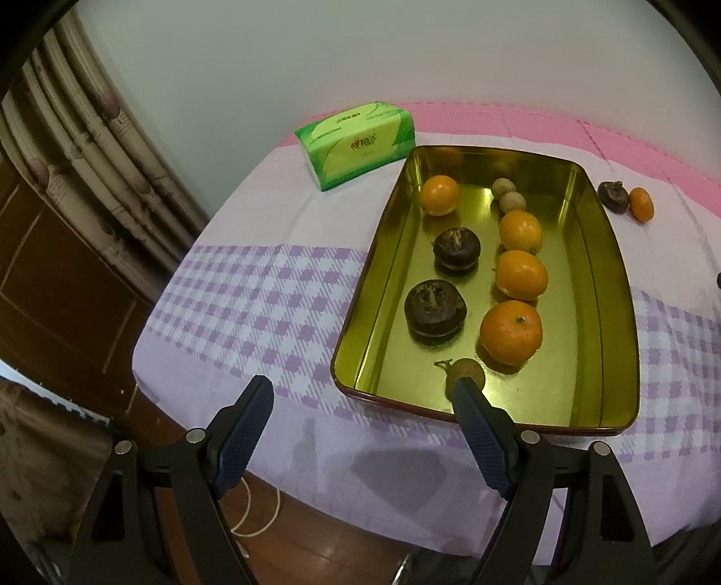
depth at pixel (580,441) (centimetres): 11.9
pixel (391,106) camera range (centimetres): 27.9
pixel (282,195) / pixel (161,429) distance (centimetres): 104.0
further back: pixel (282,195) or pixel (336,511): pixel (282,195)
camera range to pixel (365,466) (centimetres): 15.4
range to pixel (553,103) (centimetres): 30.2
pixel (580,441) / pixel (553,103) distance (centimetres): 52.2
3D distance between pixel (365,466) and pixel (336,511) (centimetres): 3.9
